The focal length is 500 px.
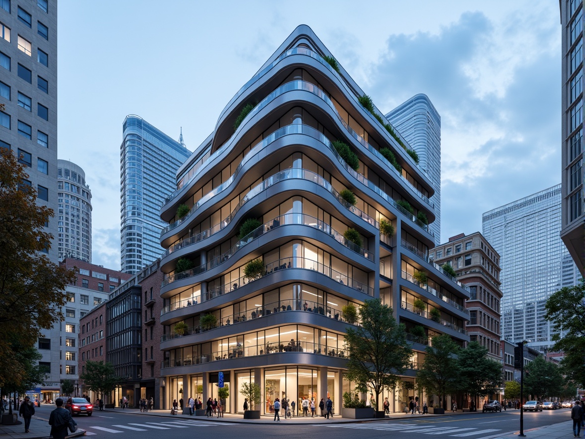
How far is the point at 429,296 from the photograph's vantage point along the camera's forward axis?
207 ft

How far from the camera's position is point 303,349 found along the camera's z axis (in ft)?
132

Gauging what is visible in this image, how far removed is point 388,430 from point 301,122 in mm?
27686

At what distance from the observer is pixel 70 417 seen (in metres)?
14.3

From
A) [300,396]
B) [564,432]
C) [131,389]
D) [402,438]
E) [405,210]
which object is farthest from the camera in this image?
[131,389]

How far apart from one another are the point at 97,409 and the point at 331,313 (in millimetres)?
39626

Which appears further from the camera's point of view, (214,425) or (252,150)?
(252,150)

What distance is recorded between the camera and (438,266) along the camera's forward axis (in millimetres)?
69636

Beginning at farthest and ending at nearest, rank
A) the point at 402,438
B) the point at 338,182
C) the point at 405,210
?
the point at 405,210 > the point at 338,182 > the point at 402,438

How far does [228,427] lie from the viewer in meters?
29.4

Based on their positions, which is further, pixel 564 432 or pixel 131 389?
pixel 131 389

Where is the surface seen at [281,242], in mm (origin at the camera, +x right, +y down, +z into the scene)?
(-951, 2006, 43062)

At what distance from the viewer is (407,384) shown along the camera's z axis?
190ft

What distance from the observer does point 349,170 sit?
48221mm

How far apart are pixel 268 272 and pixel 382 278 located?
15244 millimetres

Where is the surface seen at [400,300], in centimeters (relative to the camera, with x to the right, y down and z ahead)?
(1189, 889, 5448)

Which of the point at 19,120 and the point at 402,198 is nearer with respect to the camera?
the point at 19,120

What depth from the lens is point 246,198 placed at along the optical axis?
46.9 meters

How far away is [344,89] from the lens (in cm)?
5059

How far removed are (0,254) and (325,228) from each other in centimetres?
2882

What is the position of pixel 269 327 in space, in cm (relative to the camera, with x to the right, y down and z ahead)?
(-200, 922, 4241)

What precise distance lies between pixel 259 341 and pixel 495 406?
41.8 meters

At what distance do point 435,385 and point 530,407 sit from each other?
87.0 ft
